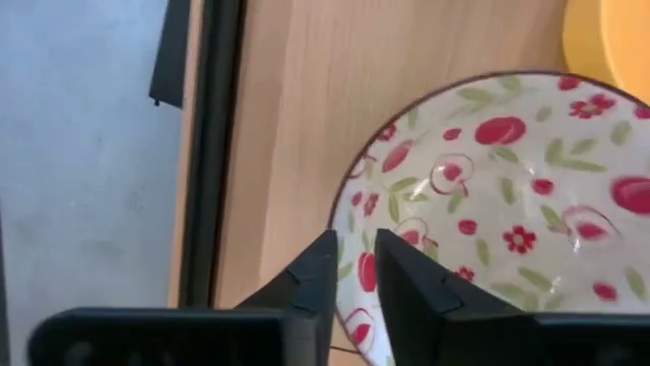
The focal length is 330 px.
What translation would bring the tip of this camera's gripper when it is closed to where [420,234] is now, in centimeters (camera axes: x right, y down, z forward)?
(3.0, 0.2, 3.3)

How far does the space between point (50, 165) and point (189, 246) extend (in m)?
1.236

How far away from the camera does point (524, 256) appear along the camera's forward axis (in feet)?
0.458

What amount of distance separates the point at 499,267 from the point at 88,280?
1.467 metres

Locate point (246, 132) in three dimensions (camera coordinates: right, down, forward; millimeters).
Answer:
(-55, -36, 221)

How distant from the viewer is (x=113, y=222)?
1149 millimetres

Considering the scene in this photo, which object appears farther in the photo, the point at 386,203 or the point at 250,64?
the point at 250,64

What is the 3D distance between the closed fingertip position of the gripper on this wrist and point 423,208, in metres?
0.045

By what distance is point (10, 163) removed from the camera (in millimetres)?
1120

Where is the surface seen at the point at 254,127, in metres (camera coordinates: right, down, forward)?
(-0.049, -0.039, 0.221)

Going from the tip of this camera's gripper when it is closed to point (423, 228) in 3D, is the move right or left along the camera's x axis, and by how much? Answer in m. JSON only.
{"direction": "right", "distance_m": 0.031}

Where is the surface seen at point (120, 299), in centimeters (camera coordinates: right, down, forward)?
(-77.4, 42.1, 121.2)

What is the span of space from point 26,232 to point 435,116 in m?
1.557

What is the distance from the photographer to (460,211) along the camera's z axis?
0.466 ft

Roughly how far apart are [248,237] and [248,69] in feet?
0.384

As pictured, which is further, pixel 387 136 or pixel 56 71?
pixel 56 71

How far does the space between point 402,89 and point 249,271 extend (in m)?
0.168

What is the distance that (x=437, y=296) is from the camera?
0.205 ft

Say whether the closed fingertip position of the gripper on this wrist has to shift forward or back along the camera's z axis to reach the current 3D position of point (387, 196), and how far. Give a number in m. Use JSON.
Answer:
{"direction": "forward", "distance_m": 0.025}

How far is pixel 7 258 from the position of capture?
120.7cm

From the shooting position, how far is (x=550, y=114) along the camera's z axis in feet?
0.390

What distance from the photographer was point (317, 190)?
0.185 meters

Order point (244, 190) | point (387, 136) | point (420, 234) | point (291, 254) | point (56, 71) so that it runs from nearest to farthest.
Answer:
point (387, 136), point (420, 234), point (291, 254), point (244, 190), point (56, 71)

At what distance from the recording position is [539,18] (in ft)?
0.508

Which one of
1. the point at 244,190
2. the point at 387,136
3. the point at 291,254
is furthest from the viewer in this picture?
the point at 244,190

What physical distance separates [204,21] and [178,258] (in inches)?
6.19
